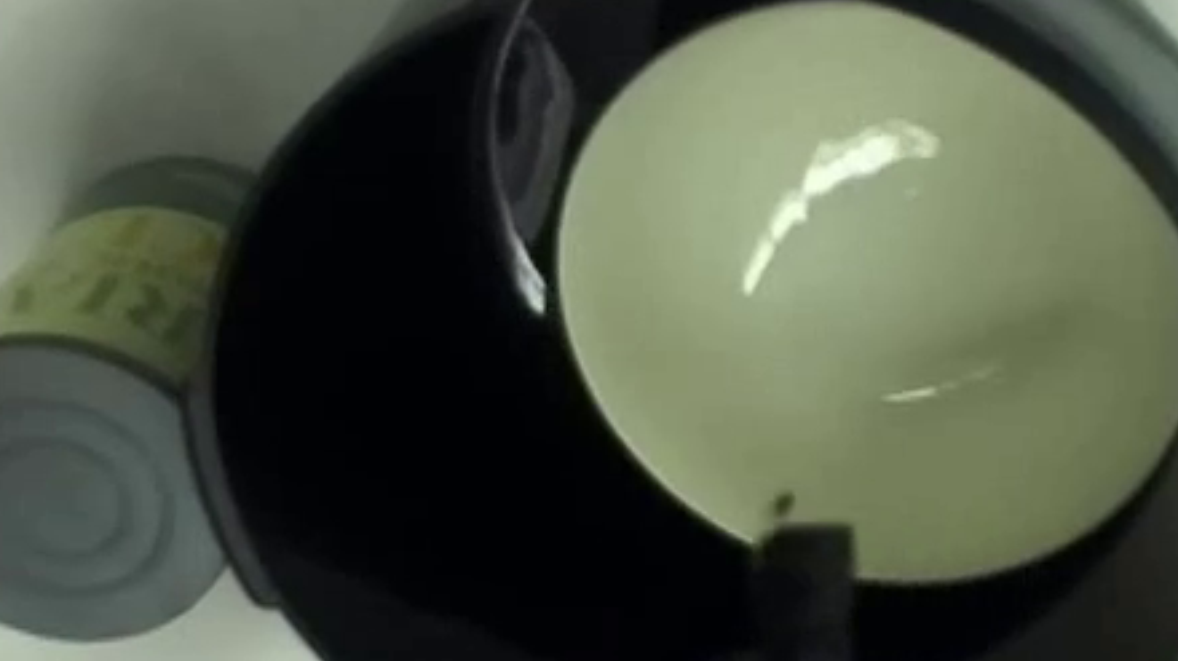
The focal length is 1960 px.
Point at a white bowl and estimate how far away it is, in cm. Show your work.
Position in the image: (876, 260)
Opposite edges: (608, 108), (1133, 492)
Size in pixels = √((1133 − 608)² + (492 − 108)²) = 650 px
Real size ≈ 8.4 cm
Distance from the camera = focal length × real size ÷ size in pixels = 1960 × 8.4 ÷ 650 = 25.3 cm
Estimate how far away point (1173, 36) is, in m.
0.193
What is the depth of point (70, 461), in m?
0.239
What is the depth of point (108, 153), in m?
0.287
